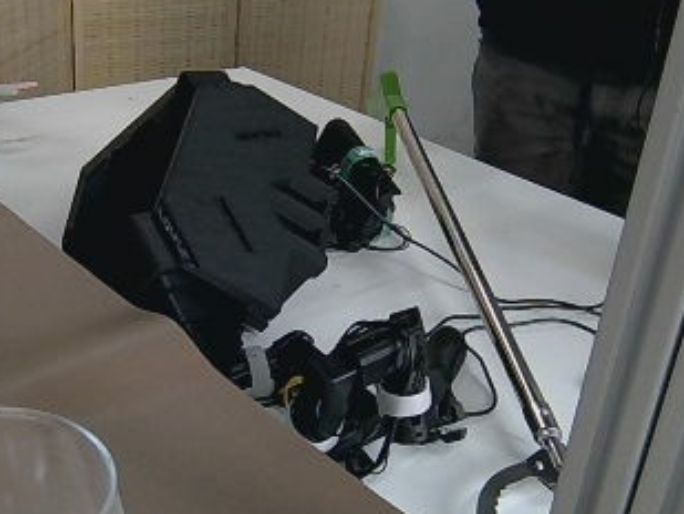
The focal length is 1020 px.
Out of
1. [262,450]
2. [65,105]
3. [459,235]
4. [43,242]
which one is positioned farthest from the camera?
[65,105]

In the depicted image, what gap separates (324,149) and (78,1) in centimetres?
124.5

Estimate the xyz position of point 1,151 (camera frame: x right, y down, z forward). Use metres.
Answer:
(-0.426, -0.133, 1.255)

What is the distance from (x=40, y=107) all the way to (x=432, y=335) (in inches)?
30.94

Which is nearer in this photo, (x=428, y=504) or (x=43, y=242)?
(x=428, y=504)

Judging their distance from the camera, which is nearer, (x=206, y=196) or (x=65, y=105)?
(x=206, y=196)

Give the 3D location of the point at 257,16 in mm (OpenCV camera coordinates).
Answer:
(-195, -550, 2380)

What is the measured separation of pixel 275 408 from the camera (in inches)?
31.53

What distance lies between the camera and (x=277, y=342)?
81.6 cm

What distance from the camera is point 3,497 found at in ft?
0.836

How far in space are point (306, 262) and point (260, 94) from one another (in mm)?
181

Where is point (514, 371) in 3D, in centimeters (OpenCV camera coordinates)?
(13.4, 9.0, 82.2)

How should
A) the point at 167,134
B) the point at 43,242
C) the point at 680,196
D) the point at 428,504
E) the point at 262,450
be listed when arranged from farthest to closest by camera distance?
the point at 167,134 → the point at 43,242 → the point at 428,504 → the point at 262,450 → the point at 680,196

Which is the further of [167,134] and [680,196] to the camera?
[167,134]

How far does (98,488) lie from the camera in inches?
9.43

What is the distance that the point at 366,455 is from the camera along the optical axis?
0.728 meters

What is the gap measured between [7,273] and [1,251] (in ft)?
0.122

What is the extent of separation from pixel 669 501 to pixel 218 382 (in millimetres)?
318

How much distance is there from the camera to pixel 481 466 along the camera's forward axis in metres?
0.755

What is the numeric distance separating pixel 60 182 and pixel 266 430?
674 mm

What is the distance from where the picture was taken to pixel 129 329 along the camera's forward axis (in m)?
0.680

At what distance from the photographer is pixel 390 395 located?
2.257ft

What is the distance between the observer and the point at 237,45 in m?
2.383
